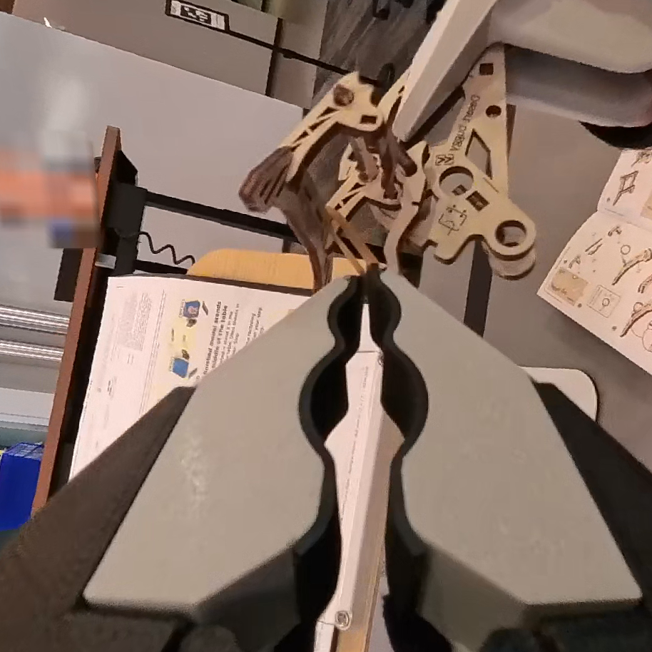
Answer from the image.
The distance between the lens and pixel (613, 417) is 42.6 centimetres.
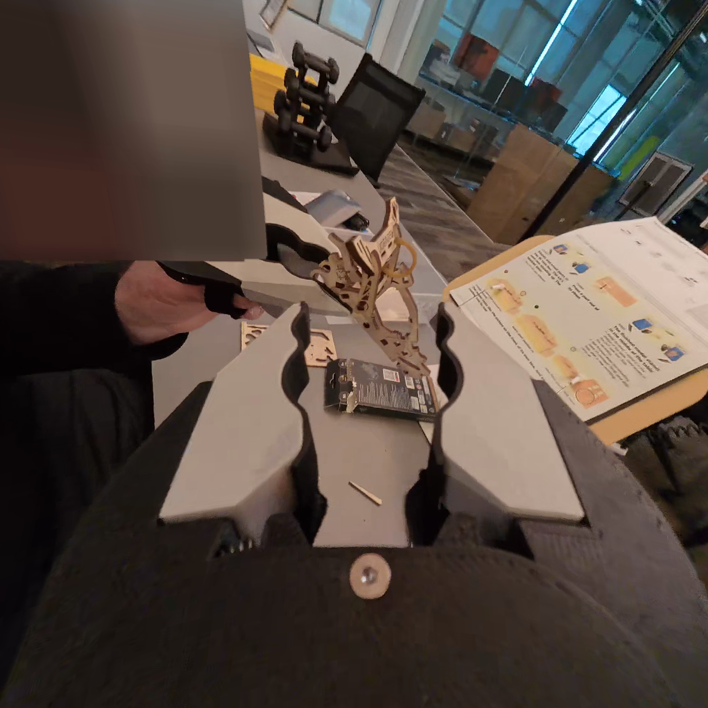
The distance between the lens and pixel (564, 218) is 350.9 centimetres.
